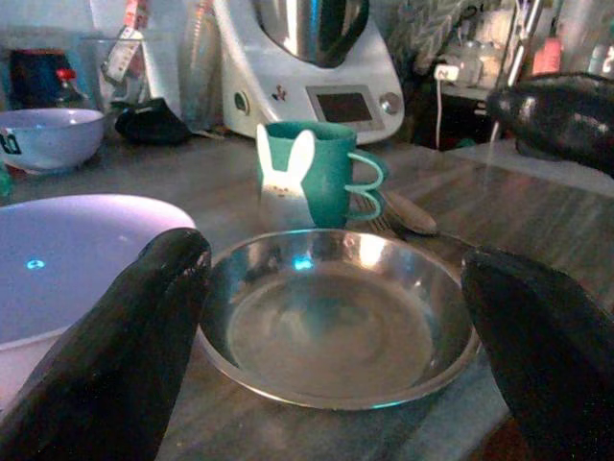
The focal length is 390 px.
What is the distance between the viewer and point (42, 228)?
22.9 centimetres

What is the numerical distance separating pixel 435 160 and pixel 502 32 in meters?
0.40

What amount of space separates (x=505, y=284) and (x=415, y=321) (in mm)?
161

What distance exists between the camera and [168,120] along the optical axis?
611 mm

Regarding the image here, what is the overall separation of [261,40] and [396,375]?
1.729 ft

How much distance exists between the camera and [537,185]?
0.50m

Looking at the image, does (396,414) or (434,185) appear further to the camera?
(434,185)

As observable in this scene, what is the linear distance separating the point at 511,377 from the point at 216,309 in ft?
0.57

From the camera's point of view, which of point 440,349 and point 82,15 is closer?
point 440,349

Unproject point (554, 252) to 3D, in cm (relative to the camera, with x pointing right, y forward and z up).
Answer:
(21.1, 33.5, -2.0)

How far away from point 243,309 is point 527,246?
10.16 inches

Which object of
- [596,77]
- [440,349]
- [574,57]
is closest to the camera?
[596,77]

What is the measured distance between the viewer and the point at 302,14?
1.893 feet

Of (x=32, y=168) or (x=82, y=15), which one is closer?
(x=32, y=168)

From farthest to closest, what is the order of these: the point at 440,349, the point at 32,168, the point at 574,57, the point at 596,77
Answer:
the point at 574,57
the point at 32,168
the point at 440,349
the point at 596,77

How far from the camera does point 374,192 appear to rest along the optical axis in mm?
309

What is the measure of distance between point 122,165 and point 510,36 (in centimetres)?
72.8

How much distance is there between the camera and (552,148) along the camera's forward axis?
15.8cm

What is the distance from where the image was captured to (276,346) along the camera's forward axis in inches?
8.56

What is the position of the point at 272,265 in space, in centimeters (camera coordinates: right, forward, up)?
(-2.6, 27.0, -2.5)

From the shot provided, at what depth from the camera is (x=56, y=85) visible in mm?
539

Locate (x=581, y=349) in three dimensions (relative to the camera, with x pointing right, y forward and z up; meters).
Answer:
(0.043, 0.061, -0.019)

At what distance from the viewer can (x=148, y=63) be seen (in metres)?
0.60
